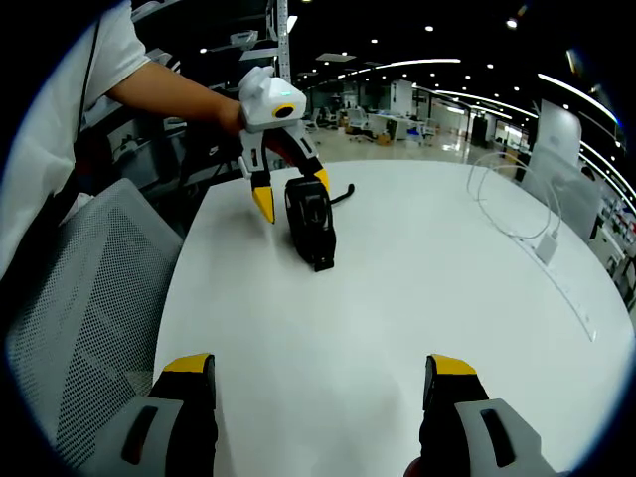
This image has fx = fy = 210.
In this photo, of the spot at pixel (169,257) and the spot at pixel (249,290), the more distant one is the spot at pixel (169,257).
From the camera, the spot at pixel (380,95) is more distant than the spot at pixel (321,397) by 423.8 cm.
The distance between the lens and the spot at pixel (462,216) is 34.3 cm.
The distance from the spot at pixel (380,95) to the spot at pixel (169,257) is 618.5 cm.
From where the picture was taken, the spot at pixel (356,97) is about 446.3 cm away.
